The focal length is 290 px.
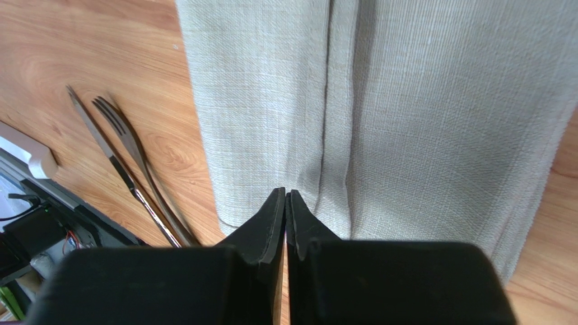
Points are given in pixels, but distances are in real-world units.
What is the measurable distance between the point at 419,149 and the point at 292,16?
7.6 cm

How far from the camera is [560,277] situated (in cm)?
12.2

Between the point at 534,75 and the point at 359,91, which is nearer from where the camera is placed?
the point at 534,75

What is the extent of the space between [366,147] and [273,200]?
0.160 ft

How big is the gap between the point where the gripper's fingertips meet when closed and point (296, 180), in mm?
15

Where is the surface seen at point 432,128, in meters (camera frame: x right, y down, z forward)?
(0.057, -0.013, 0.113)

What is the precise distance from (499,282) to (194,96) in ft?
0.50

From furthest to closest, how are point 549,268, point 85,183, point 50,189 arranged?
point 50,189
point 85,183
point 549,268

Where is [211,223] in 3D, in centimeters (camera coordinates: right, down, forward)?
(-6.3, 5.3, 24.9)

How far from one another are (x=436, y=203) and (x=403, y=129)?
36 millimetres

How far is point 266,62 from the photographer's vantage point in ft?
0.44

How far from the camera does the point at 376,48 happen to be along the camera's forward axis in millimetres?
112

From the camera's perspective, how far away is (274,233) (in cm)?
8.9

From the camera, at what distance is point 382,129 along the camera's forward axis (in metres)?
0.12

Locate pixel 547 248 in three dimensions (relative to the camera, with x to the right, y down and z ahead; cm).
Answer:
(10.8, 3.6, 11.9)

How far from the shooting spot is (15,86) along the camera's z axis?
12.93 inches

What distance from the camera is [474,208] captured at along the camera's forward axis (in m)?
0.12

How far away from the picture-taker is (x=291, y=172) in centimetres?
16.0

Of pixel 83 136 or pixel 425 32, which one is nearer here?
pixel 425 32

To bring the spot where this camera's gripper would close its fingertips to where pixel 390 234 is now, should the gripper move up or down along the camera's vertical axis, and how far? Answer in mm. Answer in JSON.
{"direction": "down", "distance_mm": 20}

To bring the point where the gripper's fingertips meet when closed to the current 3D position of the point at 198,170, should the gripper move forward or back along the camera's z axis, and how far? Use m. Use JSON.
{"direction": "forward", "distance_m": 0.072}

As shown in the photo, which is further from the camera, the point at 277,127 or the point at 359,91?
the point at 277,127

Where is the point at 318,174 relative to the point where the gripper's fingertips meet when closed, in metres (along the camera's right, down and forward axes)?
(0.018, -0.011, 0.002)

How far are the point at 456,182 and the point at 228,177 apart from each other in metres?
0.12

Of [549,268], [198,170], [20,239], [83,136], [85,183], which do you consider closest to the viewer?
[549,268]

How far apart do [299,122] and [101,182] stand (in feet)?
0.96

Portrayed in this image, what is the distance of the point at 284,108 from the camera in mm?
143
